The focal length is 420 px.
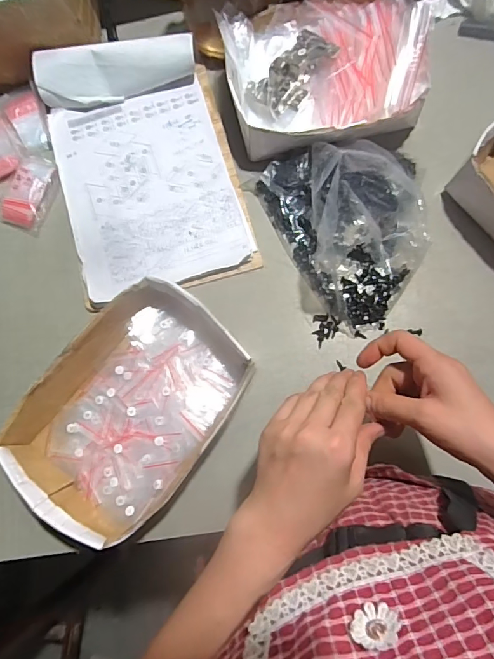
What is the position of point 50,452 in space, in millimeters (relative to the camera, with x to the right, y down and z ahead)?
(-218, 136, 484)

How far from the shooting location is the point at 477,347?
1.623 ft

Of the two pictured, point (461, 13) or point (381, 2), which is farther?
point (461, 13)

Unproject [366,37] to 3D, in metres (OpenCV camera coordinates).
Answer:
(0.149, -0.364, 0.520)

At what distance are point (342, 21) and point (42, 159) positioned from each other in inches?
16.89

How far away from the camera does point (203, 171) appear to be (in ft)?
1.806

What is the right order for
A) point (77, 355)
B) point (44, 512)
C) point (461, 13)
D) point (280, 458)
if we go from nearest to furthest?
point (280, 458) < point (44, 512) < point (77, 355) < point (461, 13)

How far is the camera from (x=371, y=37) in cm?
51.6

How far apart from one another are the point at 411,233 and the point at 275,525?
36.2cm

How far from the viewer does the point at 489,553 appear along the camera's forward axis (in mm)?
238

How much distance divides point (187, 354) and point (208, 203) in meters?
0.198

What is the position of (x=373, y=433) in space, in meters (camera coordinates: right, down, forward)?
(0.108, 0.088, 0.361)

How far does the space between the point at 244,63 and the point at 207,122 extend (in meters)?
0.091

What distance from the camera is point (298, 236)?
0.520 metres

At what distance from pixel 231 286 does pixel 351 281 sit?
14.8 centimetres

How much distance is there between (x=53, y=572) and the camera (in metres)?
1.130

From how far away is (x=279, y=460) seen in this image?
326 mm

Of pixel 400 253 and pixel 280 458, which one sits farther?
pixel 400 253

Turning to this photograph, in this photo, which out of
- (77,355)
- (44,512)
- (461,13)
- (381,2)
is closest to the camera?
(44,512)

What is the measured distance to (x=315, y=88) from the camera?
0.544 m

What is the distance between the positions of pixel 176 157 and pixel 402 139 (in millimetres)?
307

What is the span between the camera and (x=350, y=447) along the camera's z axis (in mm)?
316
